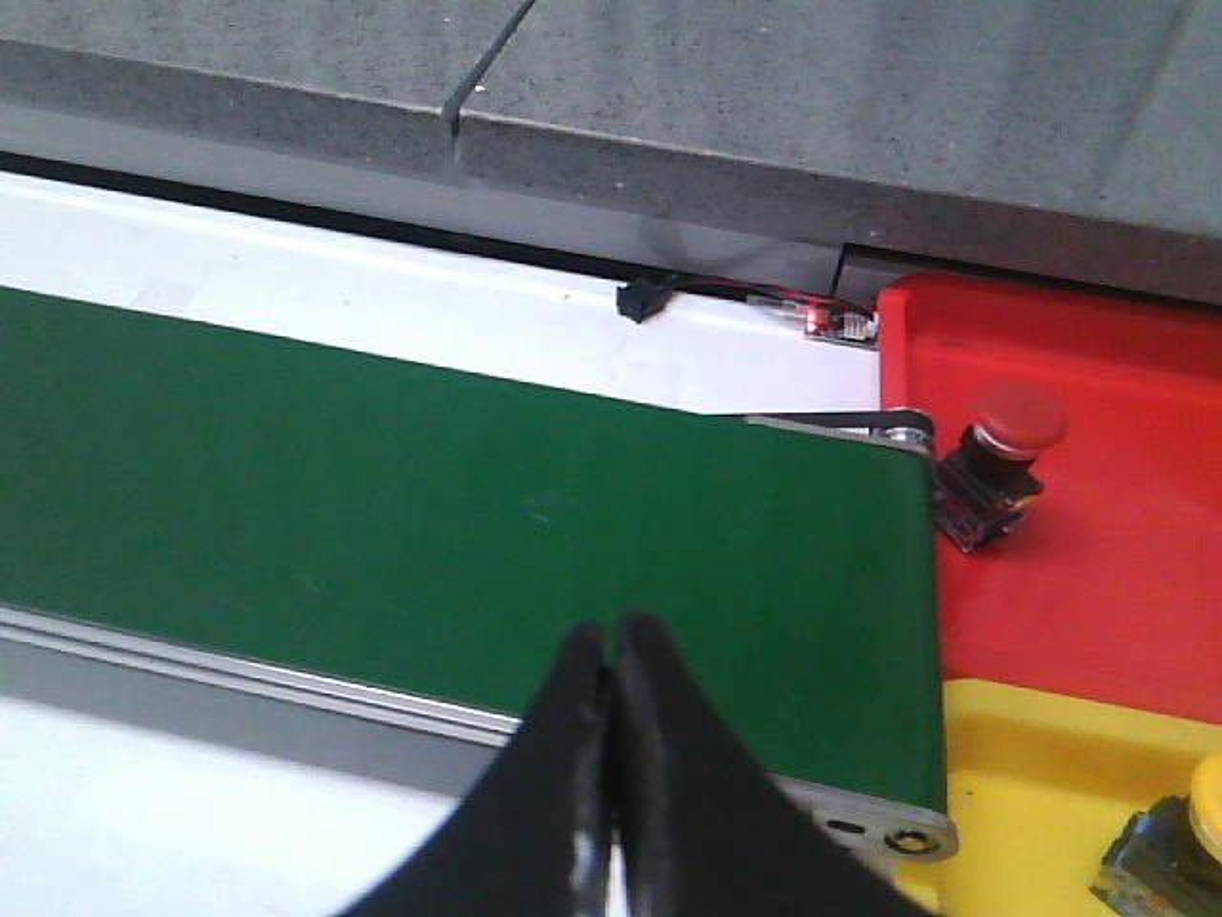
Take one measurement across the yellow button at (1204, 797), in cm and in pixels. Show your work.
Physical size ≈ 2.5 cm
Opposite edges: (1204, 761), (1204, 847)
Size in pixels = 847 − 761 = 86 px
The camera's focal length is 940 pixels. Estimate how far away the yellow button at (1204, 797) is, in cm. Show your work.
Distance from the camera = focal length × physical size ÷ size in pixels = 940 × 2.5 ÷ 86 = 27.3 cm
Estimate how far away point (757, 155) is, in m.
0.488
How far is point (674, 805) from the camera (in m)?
0.073
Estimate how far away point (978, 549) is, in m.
0.437
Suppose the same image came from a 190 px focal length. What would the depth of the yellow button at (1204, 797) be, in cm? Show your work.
Distance from the camera = focal length × physical size ÷ size in pixels = 190 × 2.5 ÷ 86 = 5.5 cm
